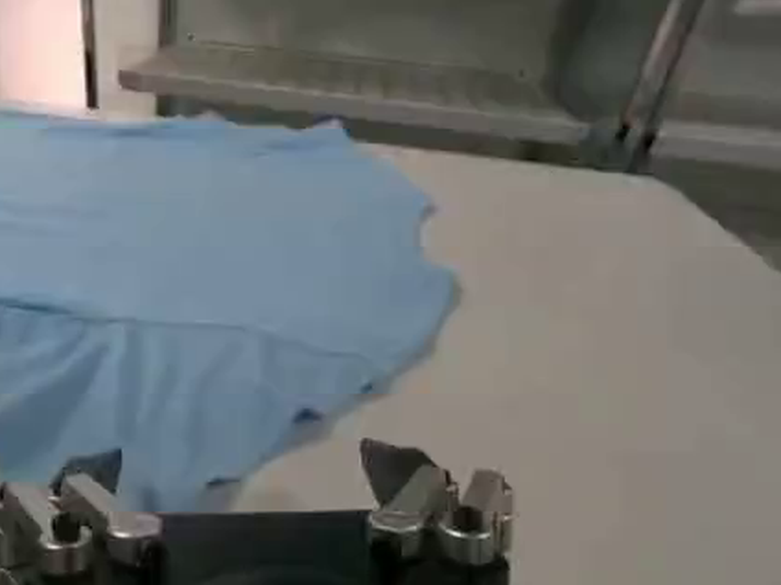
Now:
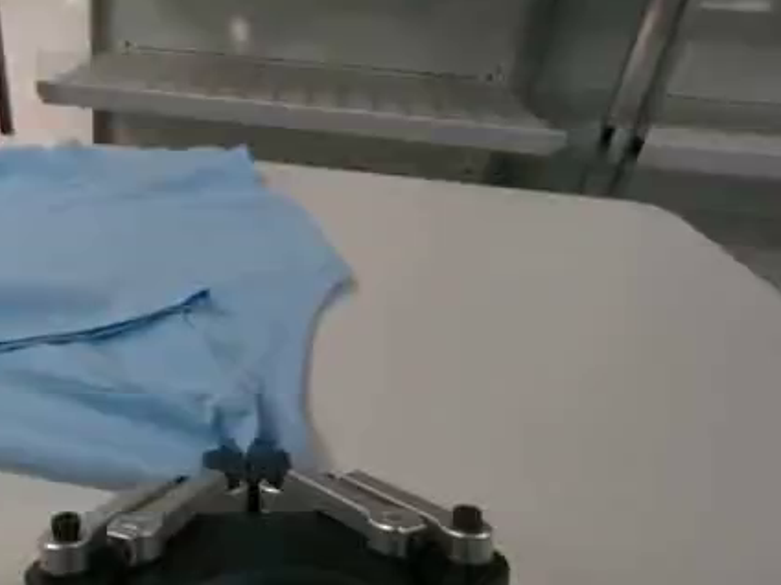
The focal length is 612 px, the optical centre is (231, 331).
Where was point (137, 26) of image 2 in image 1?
[199, 23]
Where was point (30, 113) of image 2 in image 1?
[111, 99]
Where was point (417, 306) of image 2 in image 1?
[467, 234]
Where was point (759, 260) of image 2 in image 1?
[768, 248]
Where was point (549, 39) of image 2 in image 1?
[577, 41]
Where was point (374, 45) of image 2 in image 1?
[416, 43]
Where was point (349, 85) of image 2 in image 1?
[394, 79]
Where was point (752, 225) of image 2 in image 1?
[762, 215]
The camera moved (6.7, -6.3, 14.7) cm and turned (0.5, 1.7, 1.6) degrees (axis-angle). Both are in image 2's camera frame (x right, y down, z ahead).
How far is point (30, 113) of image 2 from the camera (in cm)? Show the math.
Match in image 1: (111, 99)
Lens distortion: small
Corrected for the turn = (111, 99) rotated by (-0.5, -1.7, -1.6) degrees = (86, 107)
Shift in x = 86 - 30 = 56 px
Pixels from centre = 86 - 231 = -145 px
Depth = (focal length * move right - pixels from centre * move ahead) / shift = (612 * 6.7 - (-145) * 14.7) / 56 = (4100.4 - (-2131.5)) / 56 = 6231.9 / 56 = 111.3 cm
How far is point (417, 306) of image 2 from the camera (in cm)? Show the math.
Match in image 1: (467, 234)
Lens distortion: small
Corrected for the turn = (467, 234) rotated by (-0.5, -1.7, -1.6) degrees = (443, 234)
Shift in y = 234 - 306 = -72 px
Pixels from centre = 234 - 331 = -97 px
Depth = (focal length * move down - pixels from centre * move ahead) / shift = (612 * (-6.3) - (-97) * 14.7) / (-72) = (-3855.6 - (-1425.9)) / (-72) = -2429.7 / (-72) = 33.7 cm
